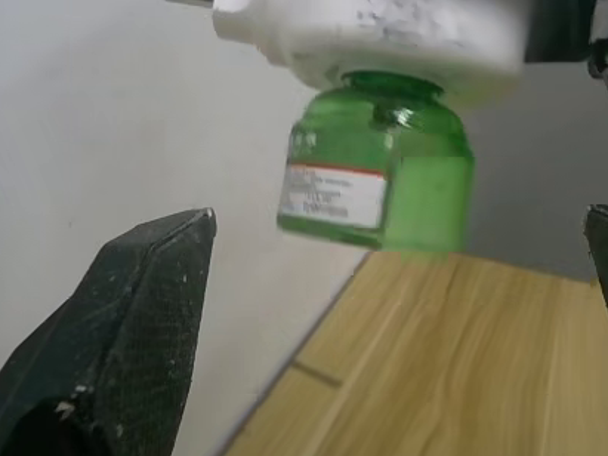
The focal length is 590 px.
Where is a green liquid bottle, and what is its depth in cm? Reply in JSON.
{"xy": [380, 162], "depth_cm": 10.9}
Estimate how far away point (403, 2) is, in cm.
10.3
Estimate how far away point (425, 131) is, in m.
0.111
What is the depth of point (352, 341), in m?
0.535
